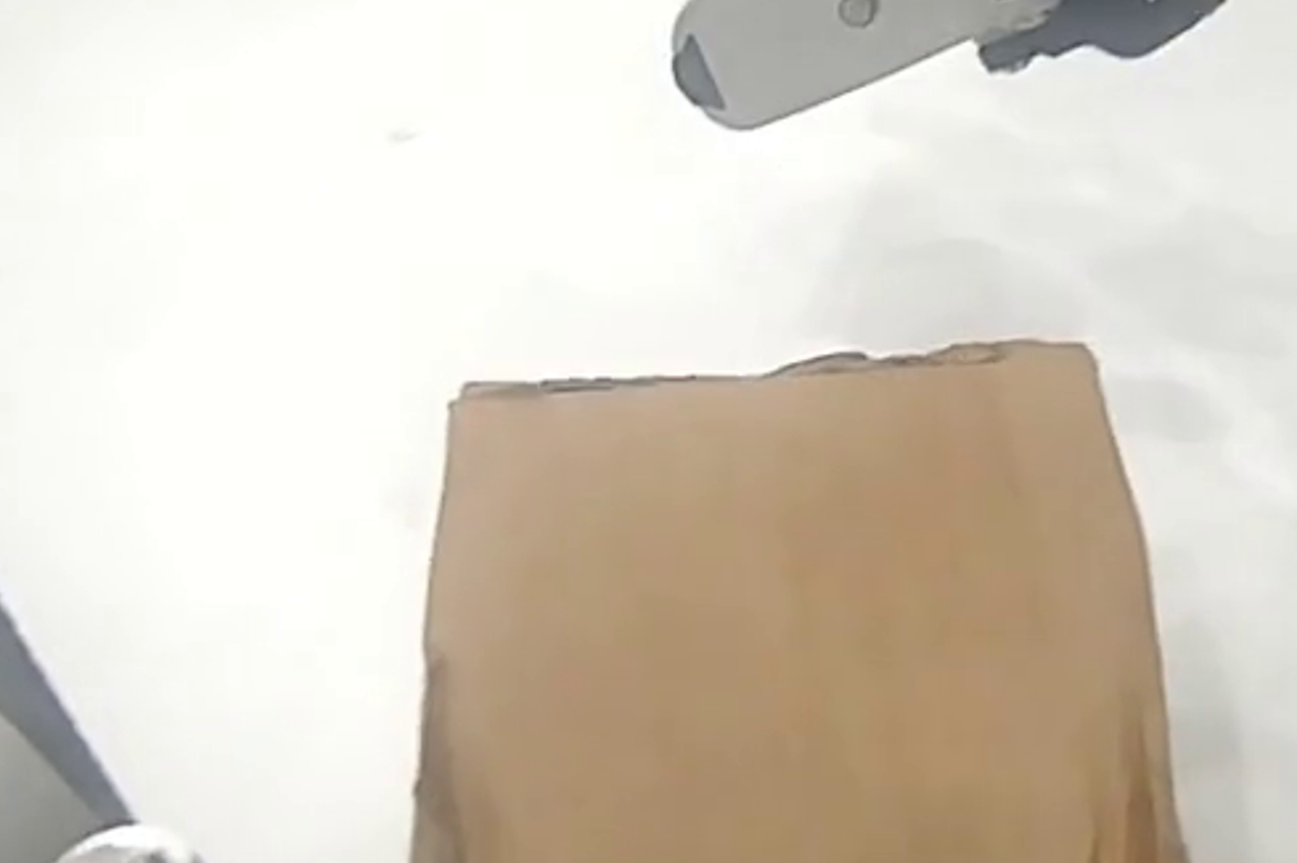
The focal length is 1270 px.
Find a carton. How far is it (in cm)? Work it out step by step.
Position in the image: (787, 721)
Edge pixels: (414, 814), (1171, 753)
Size in pixels = √((1171 − 414)² + (814 − 753)²) = 759 px
Real size ≈ 7.6 cm
Distance = focal length × real size ÷ size in pixels = 1270 × 7.6 ÷ 759 = 12.7 cm
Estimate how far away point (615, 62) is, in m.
0.36
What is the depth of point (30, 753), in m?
0.09
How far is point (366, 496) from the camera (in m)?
0.26
